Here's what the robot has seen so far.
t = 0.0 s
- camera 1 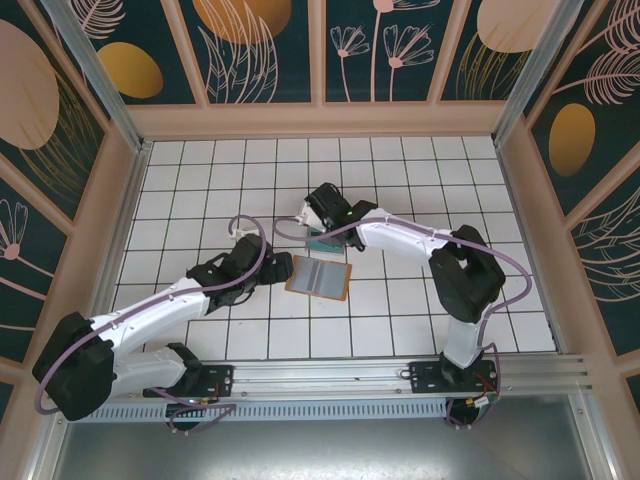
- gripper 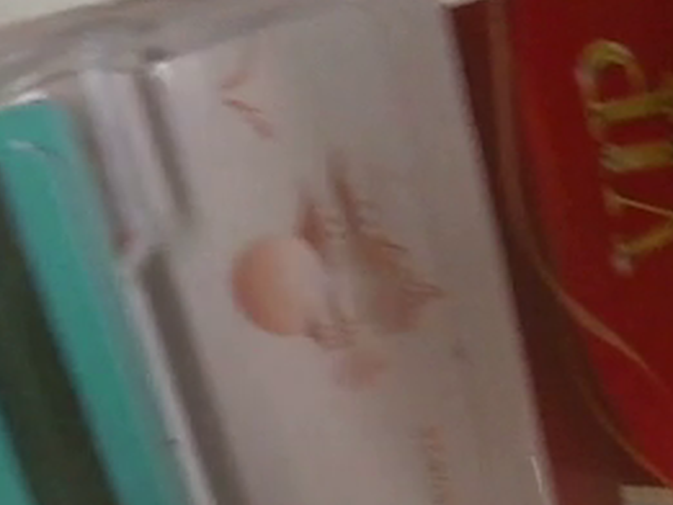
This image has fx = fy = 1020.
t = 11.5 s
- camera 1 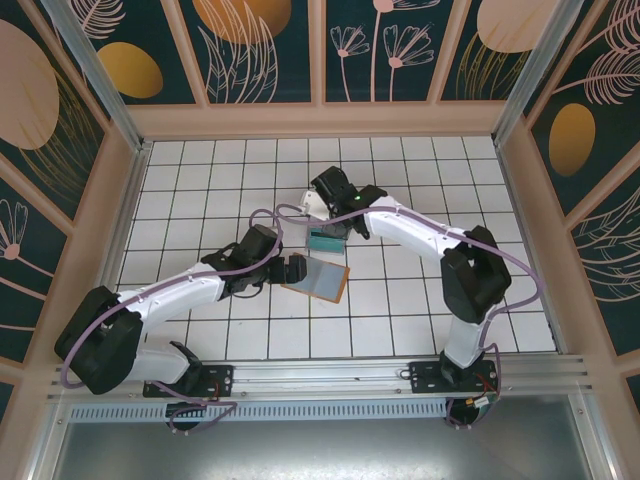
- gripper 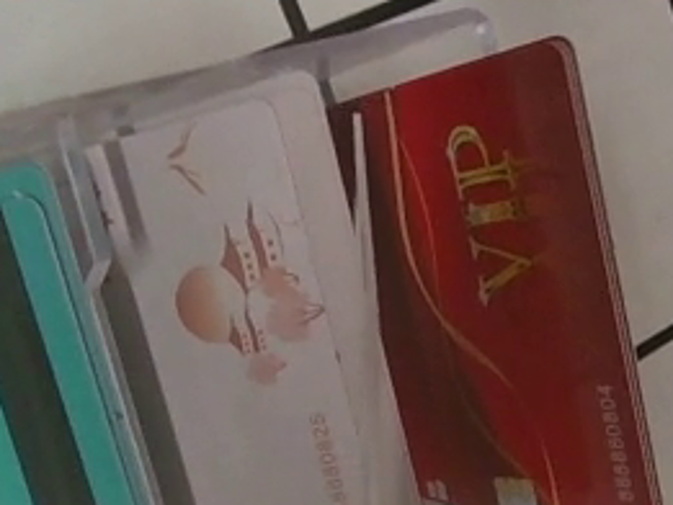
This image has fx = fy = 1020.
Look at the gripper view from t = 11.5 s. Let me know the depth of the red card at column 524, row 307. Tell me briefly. 6.5 in from the camera.
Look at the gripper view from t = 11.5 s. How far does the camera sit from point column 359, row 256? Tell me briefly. 6.1 in.
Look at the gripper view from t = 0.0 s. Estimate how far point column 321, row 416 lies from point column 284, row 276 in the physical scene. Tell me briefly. Just about 0.7 in.
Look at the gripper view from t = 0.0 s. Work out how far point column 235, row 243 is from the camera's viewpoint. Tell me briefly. Its depth is about 4.8 in.
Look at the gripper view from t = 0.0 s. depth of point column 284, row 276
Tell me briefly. Its depth is about 4.8 in.
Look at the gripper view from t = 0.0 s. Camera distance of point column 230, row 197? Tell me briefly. About 4.7 in.
